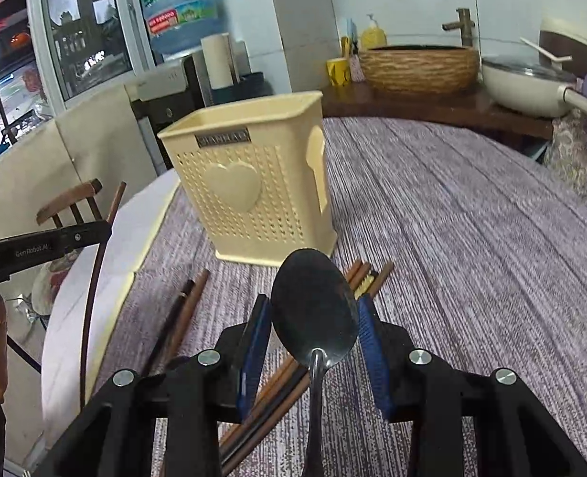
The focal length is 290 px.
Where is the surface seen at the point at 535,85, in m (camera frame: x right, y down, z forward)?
(0.536, -0.339, 0.420)

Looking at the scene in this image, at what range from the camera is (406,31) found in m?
0.857

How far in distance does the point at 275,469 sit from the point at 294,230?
193mm

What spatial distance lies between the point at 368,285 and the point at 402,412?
7.45 inches

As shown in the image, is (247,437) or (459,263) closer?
(247,437)

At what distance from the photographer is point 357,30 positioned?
3.139 ft

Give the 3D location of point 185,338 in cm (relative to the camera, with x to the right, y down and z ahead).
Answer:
(-10.0, 9.3, 24.8)

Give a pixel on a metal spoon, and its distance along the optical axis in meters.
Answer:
(315, 305), 0.121 meters

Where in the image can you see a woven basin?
[420,67]

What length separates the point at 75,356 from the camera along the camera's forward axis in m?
0.243

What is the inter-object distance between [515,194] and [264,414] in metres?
0.378

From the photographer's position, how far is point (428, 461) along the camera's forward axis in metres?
0.042

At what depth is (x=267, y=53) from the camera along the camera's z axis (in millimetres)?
836

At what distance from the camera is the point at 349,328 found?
4.58 inches

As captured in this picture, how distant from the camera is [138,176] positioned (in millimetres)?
999

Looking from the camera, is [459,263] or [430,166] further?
[430,166]

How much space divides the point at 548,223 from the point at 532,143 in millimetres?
458

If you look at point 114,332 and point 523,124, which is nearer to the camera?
point 114,332

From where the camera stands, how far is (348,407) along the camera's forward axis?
174 mm
